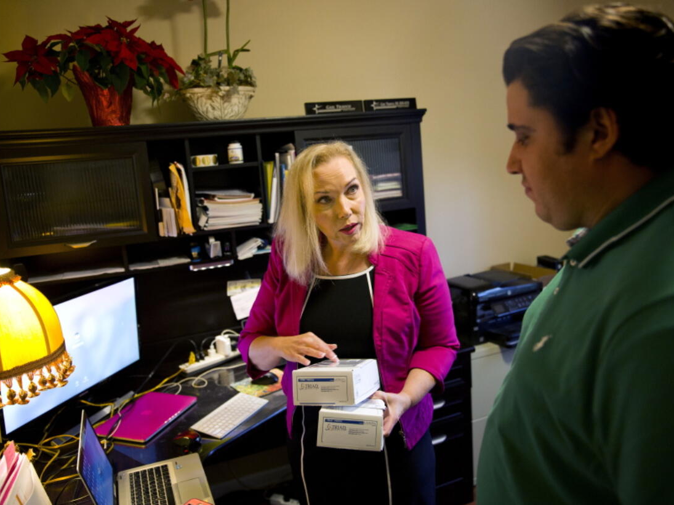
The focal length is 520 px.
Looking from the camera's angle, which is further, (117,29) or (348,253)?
(117,29)

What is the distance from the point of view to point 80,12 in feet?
7.81

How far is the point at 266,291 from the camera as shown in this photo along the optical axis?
5.79 ft

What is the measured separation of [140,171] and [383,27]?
5.21ft

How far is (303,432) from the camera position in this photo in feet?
5.23

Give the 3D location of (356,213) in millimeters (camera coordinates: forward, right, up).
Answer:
(1647, 63, 124)

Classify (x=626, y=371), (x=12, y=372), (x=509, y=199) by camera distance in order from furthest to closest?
(x=509, y=199) > (x=12, y=372) > (x=626, y=371)

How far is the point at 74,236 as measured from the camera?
7.02 feet

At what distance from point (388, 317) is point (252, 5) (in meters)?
1.88

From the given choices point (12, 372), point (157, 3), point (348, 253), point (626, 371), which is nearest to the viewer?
point (626, 371)

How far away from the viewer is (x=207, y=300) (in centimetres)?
270

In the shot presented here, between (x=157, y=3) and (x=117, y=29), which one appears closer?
(x=117, y=29)

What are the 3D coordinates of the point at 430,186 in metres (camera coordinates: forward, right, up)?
(3.13, 0.56, 0.40)

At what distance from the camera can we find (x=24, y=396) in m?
1.16

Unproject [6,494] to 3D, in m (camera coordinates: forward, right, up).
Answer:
(1.04, -0.65, -0.48)

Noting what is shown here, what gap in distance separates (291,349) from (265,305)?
26 centimetres

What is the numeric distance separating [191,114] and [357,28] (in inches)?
40.8

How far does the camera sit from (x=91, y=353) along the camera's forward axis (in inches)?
79.0

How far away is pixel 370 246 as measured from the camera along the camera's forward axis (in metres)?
1.63

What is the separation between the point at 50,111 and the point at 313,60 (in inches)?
51.0

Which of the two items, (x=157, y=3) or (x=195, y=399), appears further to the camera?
(x=157, y=3)

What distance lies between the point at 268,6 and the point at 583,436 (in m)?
2.58

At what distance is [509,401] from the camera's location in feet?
2.61
